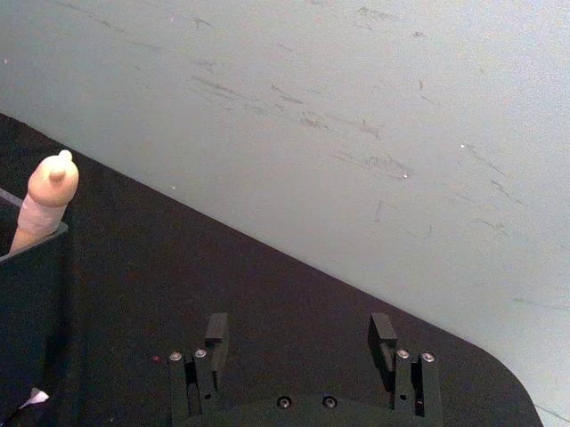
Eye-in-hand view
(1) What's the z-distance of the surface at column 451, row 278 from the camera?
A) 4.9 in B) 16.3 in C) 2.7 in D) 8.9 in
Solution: B)
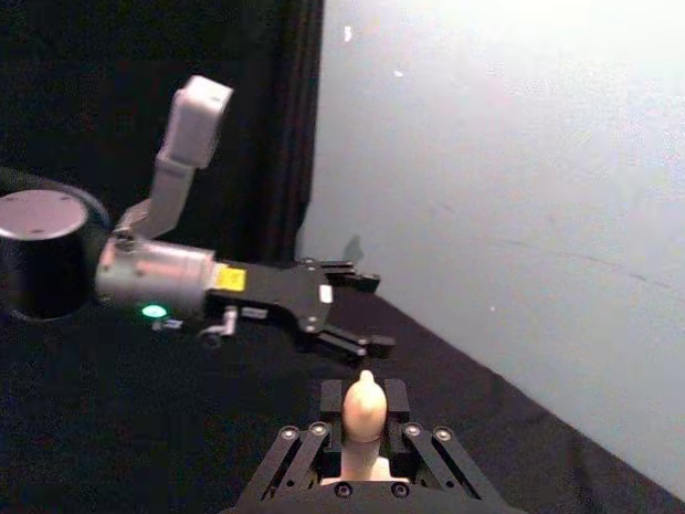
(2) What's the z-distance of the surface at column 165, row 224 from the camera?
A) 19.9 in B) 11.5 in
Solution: B)
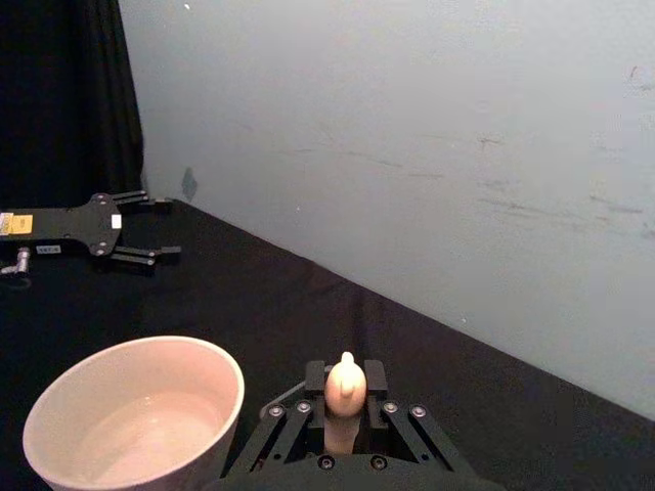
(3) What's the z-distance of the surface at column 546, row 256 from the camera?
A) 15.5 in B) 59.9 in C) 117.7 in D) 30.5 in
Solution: A)
